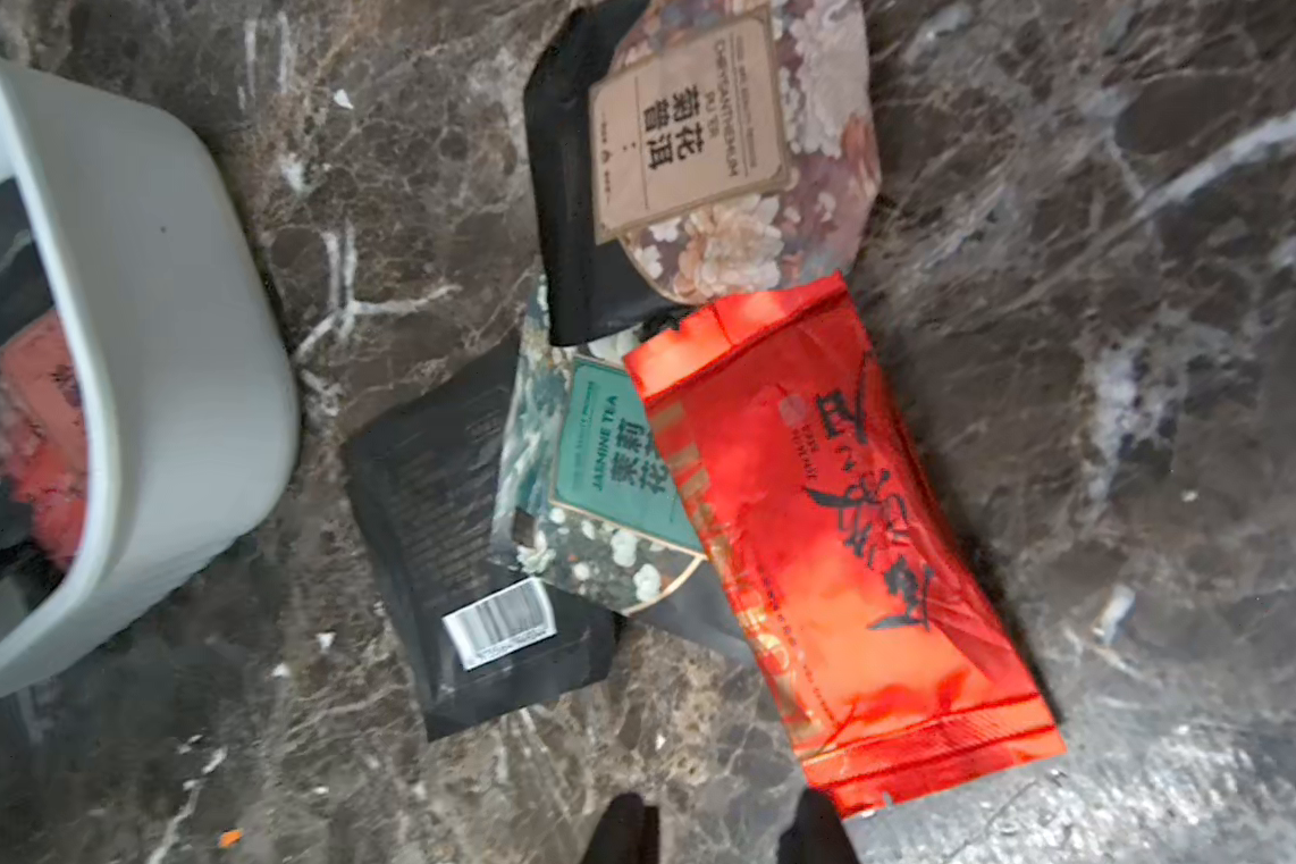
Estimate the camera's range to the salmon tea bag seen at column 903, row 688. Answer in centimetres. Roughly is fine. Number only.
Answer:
16
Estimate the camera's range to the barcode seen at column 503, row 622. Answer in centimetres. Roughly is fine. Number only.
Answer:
22
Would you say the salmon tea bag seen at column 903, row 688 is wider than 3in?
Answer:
No.
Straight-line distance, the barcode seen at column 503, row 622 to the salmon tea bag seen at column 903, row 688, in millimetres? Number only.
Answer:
114
